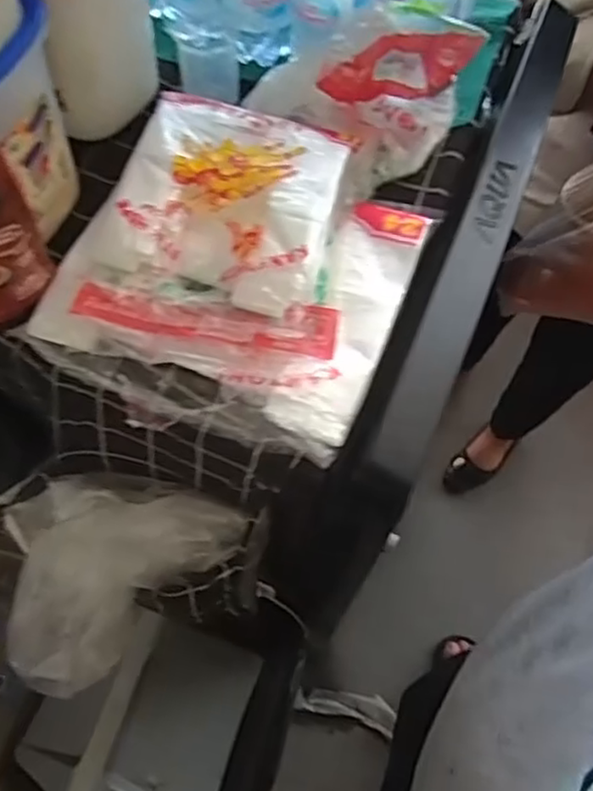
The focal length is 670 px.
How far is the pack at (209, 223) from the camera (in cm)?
49.6
